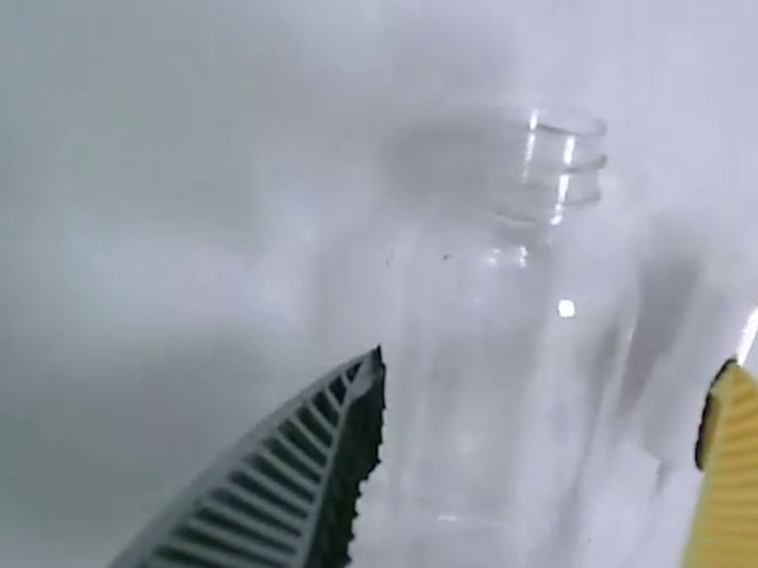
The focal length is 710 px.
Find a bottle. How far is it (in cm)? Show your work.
Location: (520, 320)
Edges: (394, 358), (618, 400)
Size in the image = sqrt((618 - 394)^2 + (400 - 358)^2) = 228 px
True size ≈ 5.2 cm
Depth = focal length * true size / size in the image = 710 * 5.2 / 228 = 16.2 cm
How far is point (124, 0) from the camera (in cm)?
12.8
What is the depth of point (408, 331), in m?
0.155
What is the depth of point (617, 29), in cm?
13.1
